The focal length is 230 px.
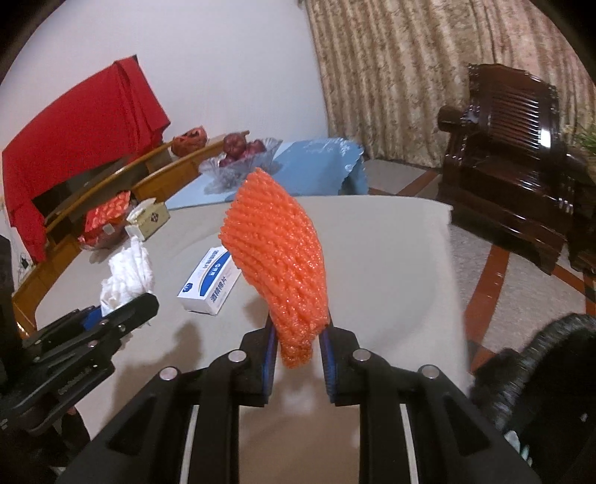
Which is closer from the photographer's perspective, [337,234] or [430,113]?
[337,234]

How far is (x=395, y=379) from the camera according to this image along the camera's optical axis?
0.205 feet

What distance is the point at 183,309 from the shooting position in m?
0.295

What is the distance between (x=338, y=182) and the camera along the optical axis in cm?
75.1

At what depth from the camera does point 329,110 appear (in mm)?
2163

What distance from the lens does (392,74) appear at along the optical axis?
4.644 feet

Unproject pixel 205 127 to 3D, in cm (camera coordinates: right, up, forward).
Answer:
(-71.3, 97.2, 146.1)

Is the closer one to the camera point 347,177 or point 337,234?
point 337,234

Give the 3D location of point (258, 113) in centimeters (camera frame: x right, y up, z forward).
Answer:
(-34.9, 122.7, 171.2)

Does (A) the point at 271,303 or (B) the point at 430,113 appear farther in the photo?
(B) the point at 430,113

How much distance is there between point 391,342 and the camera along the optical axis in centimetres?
19.8

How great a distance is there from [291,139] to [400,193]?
1212 mm

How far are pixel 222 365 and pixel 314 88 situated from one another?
8.626 ft

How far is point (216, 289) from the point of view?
0.281 m

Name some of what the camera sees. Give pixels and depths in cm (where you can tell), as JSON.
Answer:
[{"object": "tissue", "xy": [128, 275], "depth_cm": 13.4}, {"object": "dark wooden armchair", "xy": [510, 156]}, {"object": "orange foam fruit net", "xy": [278, 253]}]

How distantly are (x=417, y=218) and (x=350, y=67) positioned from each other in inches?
86.82

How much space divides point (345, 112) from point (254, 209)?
244.3cm

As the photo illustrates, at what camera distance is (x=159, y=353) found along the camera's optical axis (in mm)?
238
